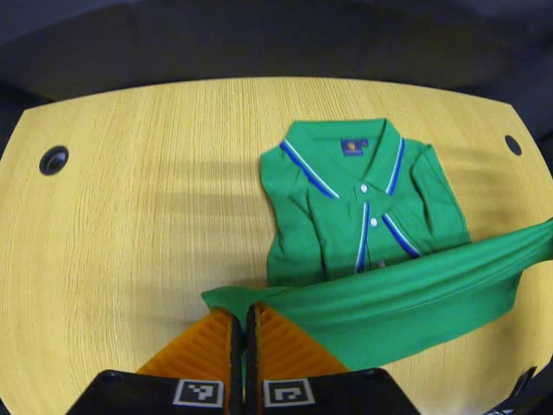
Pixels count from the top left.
<question>distance camera the surface at (332, 249)
(in metres) Return JSON.</question>
<answer>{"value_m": 0.280}</answer>
<question>Out of the surface at (102, 68) and the surface at (287, 361), which one is the farther away? Return JSON.</question>
<answer>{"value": "surface at (102, 68)"}</answer>
<question>What is the depth value of the surface at (454, 83) (metres)? Return JSON.</question>
<answer>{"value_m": 0.402}</answer>
